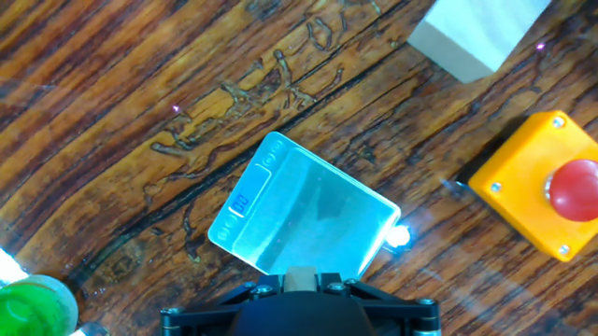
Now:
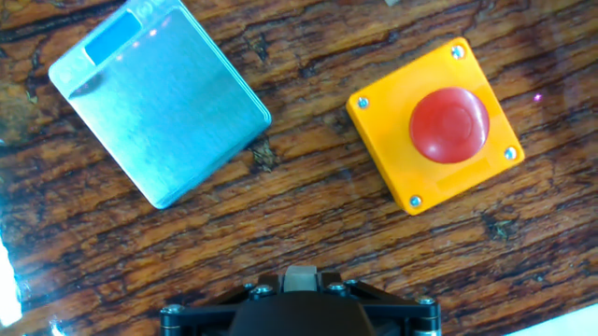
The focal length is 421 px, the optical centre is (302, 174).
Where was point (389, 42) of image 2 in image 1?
[473, 112]
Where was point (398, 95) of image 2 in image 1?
[523, 172]
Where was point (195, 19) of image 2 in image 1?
[310, 151]
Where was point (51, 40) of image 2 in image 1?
[194, 206]
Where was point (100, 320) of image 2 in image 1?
out of view
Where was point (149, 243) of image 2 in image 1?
out of view
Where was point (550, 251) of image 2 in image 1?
out of view
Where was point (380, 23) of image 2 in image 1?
[461, 99]
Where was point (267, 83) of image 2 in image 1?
[383, 180]
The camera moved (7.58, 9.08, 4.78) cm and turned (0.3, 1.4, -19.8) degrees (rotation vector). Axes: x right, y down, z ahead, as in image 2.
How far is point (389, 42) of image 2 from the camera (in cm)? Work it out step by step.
In image 1: (473, 112)
Lens distortion: small
With the camera's turn undone = (473, 112) rotated by (-0.3, -1.4, 19.8) degrees = (472, 174)
Disparity in y = 174 - 42 = 132 px
Pixels from centre = 174 - 174 = 0 px
Depth = (focal length * move down - pixels from centre * move ahead) / disparity = (421 * 9.08 - 0 * 4.78) / 132 = (3822.68 - 0) / 132 = 3822.68 / 132 = 29.0 cm
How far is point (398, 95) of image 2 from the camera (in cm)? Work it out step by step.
In image 1: (523, 172)
Lens distortion: small
With the camera's turn undone = (523, 172) rotated by (-0.3, -1.4, 19.8) degrees = (498, 247)
Disparity in y = 247 - 95 = 152 px
Pixels from centre = 247 - 174 = 73 px
Depth = (focal length * move down - pixels from centre * move ahead) / disparity = (421 * 9.08 - 73 * 4.78) / 152 = (3822.68 - 348.94) / 152 = 3473.74 / 152 = 22.9 cm
